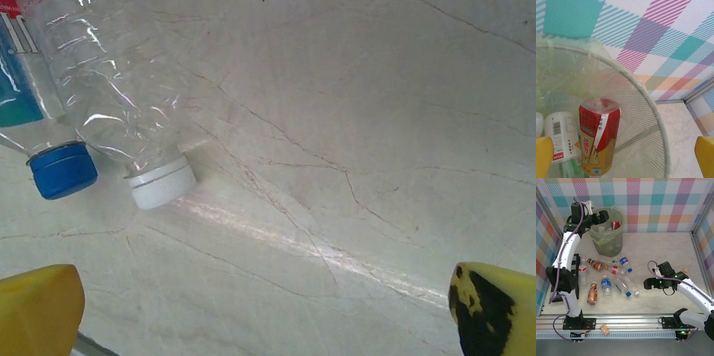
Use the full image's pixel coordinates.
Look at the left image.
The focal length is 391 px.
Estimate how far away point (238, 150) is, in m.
0.202
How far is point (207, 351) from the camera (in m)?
0.222
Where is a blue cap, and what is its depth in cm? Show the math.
Position in the image: (61, 171)
Edges: (54, 147), (72, 193)
Size in pixels = sqrt((72 - 54)^2 + (193 - 147)^2) = 49 px
Actual size ≈ 2.6 cm
Depth = focal length * actual size / size in pixels = 391 * 2.6 / 49 = 20.7 cm
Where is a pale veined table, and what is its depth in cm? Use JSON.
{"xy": [392, 47], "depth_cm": 16.9}
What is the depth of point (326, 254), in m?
0.190
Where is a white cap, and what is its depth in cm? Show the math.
Position in the image: (163, 184)
Edges: (132, 197), (193, 171)
Size in pixels = sqrt((193 - 132)^2 + (197 - 171)^2) = 66 px
Actual size ≈ 3.2 cm
Depth = focal length * actual size / size in pixels = 391 * 3.2 / 66 = 19.0 cm
